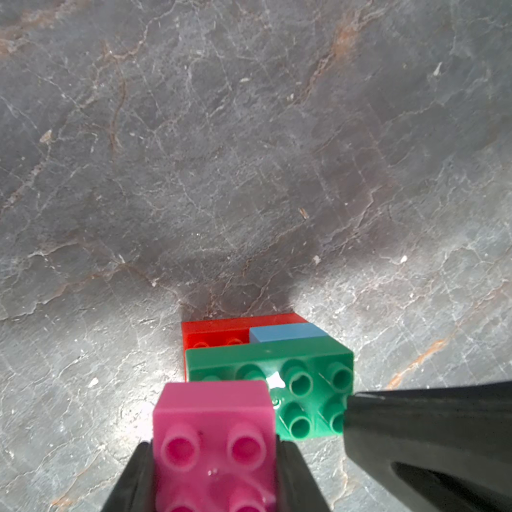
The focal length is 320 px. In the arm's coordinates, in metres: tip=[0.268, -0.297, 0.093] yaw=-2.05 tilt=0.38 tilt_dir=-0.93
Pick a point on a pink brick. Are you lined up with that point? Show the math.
Pink brick: pixel (212, 420)
Where the gripper would land: (212, 466)
Offset right in the image ≈ -0.002 m
Offset up in the image ≈ 0.019 m
Image right, in the arm's axes = (cos(yaw), sin(yaw)) = (cos(-2.05), sin(-2.05)) = (-0.461, -0.887)
Image up, in the arm's axes = (-sin(yaw), cos(yaw)) = (0.887, -0.461)
Move = offset right × image right + offset up × image up = -0.002 × (-0.461, -0.887) + 0.019 × (0.887, -0.461) = (0.018, -0.007) m
New position = tip + move = (0.268, -0.297) + (0.018, -0.007) = (0.286, -0.304) m
Length of the move = √(0.018² + (-0.007)²) = 0.019 m
Lined up (within 0.02 m)? 0.019 < 0.02, so yes
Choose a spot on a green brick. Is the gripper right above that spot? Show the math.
Green brick: pixel (312, 364)
Where the gripper would land: (212, 466)
Offset right in the image ≈ 0.044 m
Offset up in the image ≈ 0.016 m
Image right, in the arm's axes = (cos(yaw), sin(yaw)) = (cos(-2.05), sin(-2.05)) = (-0.461, -0.887)
Image up, in the arm's axes = (-sin(yaw), cos(yaw)) = (0.887, -0.461)
Move = offset right × image right + offset up × image up = 0.044 × (-0.461, -0.887) + 0.016 × (0.887, -0.461) = (-0.006, -0.046) m
New position = tip + move = (0.268, -0.297) + (-0.006, -0.046) = (0.262, -0.343) m
Length of the move = √((-0.006)² + (-0.046)²) = 0.046 m
Lined up (within 0.02 m)? 0.046 ≥ 0.02, so no
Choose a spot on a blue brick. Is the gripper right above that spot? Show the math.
Blue brick: pixel (299, 329)
Where the gripper would land: (212, 466)
Offset right in the image ≈ 0.050 m
Offset up in the image ≈ 0.023 m
Image right, in the arm's axes = (cos(yaw), sin(yaw)) = (cos(-2.05), sin(-2.05)) = (-0.461, -0.887)
Image up, in the arm's axes = (-sin(yaw), cos(yaw)) = (0.887, -0.461)
Move = offset right × image right + offset up × image up = 0.050 × (-0.461, -0.887) + 0.023 × (0.887, -0.461) = (-0.003, -0.055) m
New position = tip + move = (0.268, -0.297) + (-0.003, -0.055) = (0.265, -0.352) m
Length of the move = √((-0.003)² + (-0.055)²) = 0.055 m
Lined up (within 0.02 m)? 0.055 ≥ 0.02, so no
